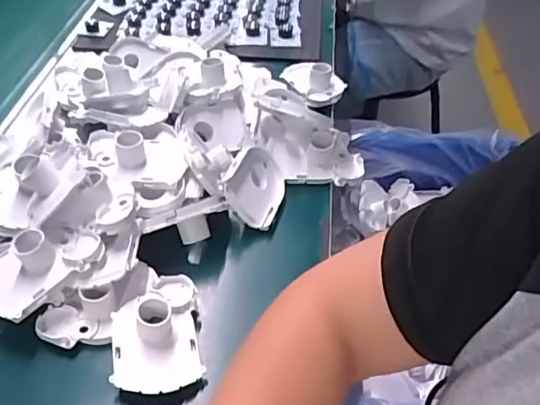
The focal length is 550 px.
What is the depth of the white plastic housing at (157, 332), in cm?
44.3
